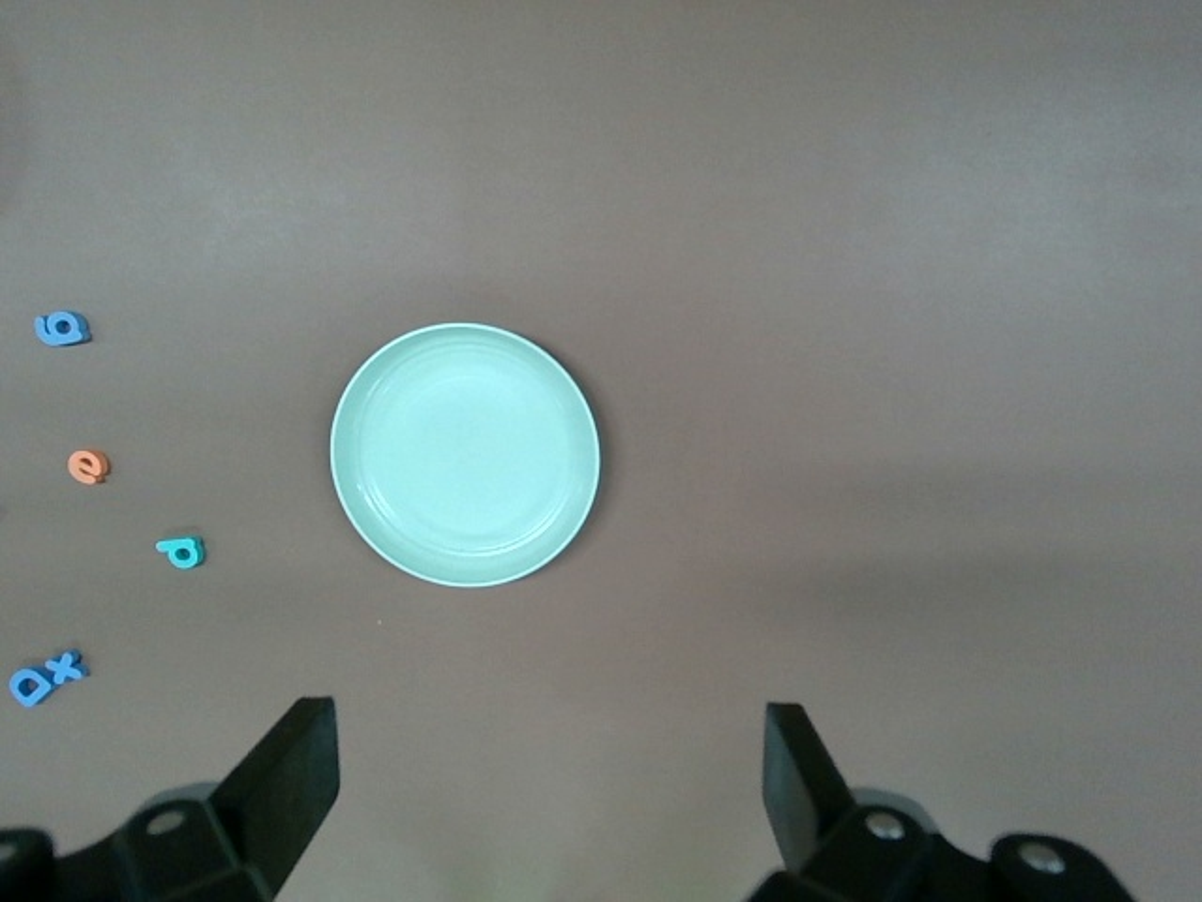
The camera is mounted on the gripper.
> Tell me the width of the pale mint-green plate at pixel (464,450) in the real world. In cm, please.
19.9
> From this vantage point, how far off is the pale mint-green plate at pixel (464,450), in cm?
55.5
